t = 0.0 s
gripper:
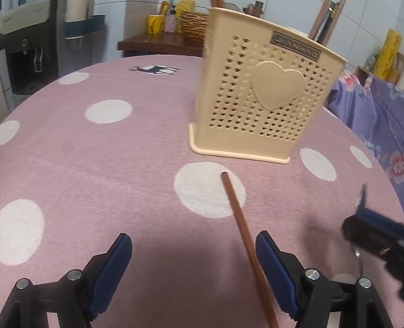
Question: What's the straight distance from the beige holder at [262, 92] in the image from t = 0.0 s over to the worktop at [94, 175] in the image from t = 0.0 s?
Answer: 7.1 inches

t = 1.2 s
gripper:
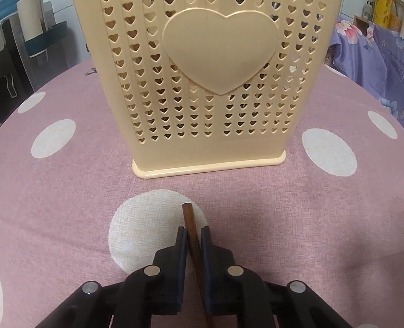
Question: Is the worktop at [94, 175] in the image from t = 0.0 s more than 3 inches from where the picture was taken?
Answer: Yes

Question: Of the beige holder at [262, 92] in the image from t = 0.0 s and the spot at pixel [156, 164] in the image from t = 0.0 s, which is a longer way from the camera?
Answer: The spot at pixel [156, 164] in the image from t = 0.0 s

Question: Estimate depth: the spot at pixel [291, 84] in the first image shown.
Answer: 6.6 inches

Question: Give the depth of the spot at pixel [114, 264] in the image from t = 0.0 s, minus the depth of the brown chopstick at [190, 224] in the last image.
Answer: -1.9 inches

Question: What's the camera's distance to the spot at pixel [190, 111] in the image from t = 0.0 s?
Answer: 11.6 inches

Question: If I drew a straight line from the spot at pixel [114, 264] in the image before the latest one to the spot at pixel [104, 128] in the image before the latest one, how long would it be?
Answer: 7.7 inches

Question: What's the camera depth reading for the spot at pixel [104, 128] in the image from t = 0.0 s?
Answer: 9.1 inches

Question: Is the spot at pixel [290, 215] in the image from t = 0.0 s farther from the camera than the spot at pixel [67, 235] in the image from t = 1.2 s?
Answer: Yes

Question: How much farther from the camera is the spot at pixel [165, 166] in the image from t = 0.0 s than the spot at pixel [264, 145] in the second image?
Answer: 2.1 inches

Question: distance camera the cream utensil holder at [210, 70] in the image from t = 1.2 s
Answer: 3.7 inches

